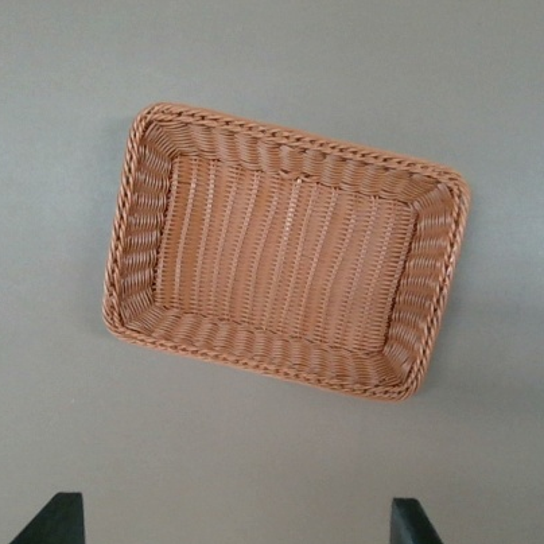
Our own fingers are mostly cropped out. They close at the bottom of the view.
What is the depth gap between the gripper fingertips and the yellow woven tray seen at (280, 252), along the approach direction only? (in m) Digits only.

0.432

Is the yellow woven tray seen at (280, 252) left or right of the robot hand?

right

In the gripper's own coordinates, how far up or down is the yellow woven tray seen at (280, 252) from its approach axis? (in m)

up 0.110

